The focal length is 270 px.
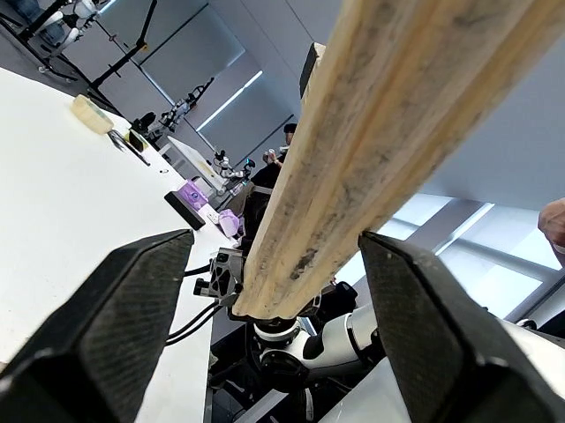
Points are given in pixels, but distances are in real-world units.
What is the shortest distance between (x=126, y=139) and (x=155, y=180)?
0.20 metres

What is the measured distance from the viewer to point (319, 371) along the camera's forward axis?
40.8cm

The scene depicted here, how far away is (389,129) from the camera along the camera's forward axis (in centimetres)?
8.2

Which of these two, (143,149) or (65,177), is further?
(143,149)

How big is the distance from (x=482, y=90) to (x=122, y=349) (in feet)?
0.37

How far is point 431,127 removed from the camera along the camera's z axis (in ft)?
0.26

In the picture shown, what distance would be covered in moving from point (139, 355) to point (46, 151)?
603mm

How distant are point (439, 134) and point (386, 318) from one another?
57 mm

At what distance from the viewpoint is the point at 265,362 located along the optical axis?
402 mm

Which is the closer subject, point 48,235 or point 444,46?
point 444,46

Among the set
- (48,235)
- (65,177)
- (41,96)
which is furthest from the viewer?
(41,96)

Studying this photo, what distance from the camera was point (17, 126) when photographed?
0.46m

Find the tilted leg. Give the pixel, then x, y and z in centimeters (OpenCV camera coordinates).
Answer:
(353, 132), at (2.2, -2.9, 8.4)

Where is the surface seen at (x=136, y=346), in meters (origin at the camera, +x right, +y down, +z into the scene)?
(-0.035, 0.029, 0.064)

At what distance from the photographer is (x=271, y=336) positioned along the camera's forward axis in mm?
394

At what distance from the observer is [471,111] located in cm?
7.7

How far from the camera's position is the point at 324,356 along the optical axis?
40.8cm

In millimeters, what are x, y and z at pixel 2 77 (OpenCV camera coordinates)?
(-581, -308, 536)
